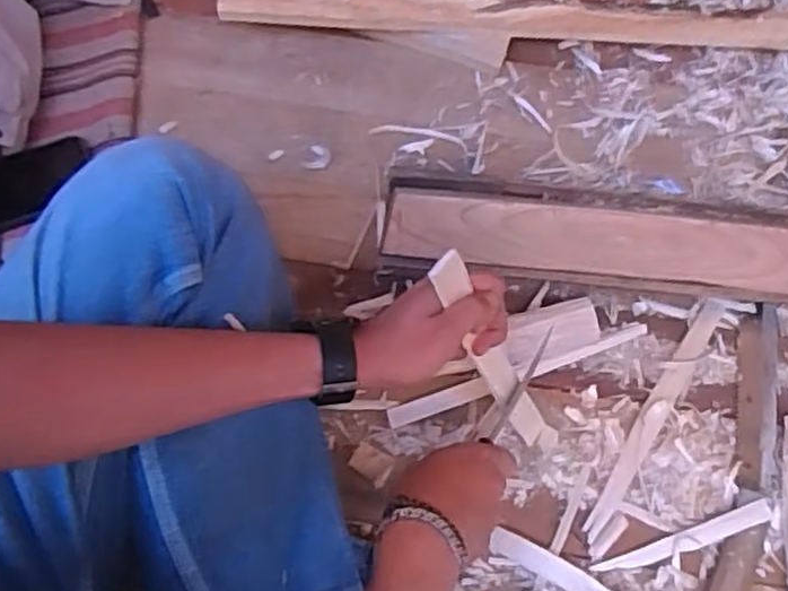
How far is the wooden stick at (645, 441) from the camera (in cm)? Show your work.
Edges: (715, 299), (588, 548)
Physical size ≈ 25.1 cm
Apparent size = √((715 − 588)² + (548 − 299)²) = 280 px
Focal length ≈ 790 px
Depth = focal length × physical size ÷ apparent size = 790 × 25.1 ÷ 280 = 70.8 cm
